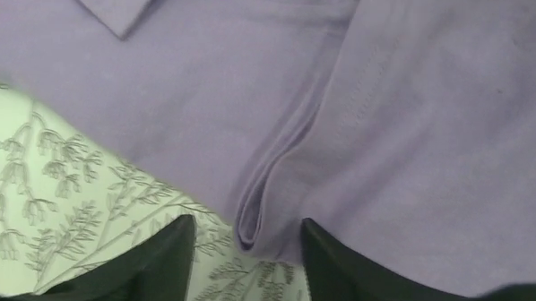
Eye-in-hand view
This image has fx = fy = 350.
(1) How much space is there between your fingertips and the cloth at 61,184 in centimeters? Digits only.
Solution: 10.0
